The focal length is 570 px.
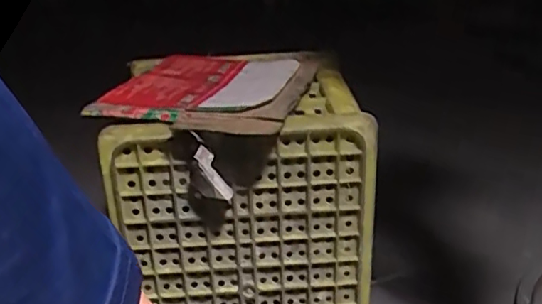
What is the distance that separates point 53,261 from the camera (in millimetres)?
216

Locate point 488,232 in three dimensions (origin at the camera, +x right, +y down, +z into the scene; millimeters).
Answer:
(460, 171, 1197)

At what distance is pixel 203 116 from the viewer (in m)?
0.670

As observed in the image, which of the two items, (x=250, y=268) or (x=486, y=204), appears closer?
(x=250, y=268)

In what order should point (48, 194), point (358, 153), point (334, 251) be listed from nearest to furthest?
point (48, 194), point (358, 153), point (334, 251)

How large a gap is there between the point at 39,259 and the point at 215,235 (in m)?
0.536

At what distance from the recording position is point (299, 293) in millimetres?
795

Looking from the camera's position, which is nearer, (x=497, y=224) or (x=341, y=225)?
(x=341, y=225)

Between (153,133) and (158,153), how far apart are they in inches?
1.06

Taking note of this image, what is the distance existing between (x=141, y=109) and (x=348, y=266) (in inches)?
13.78

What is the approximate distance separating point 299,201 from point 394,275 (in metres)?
0.588

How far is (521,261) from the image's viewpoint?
1152 millimetres

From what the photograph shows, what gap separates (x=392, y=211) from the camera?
129.8 cm

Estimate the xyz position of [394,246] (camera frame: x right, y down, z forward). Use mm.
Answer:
(273, 210, 1249)

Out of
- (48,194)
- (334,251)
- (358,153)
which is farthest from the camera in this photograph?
(334,251)

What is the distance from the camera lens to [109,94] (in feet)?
2.436

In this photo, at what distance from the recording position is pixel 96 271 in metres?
0.235

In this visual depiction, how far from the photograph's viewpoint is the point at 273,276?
0.779m

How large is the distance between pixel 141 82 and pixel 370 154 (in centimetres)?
33.0

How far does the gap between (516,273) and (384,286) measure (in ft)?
0.893

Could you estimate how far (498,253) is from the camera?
119.1 cm

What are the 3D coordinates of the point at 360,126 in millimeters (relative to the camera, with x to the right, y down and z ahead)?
(108, -31, 683)

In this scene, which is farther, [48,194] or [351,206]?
[351,206]
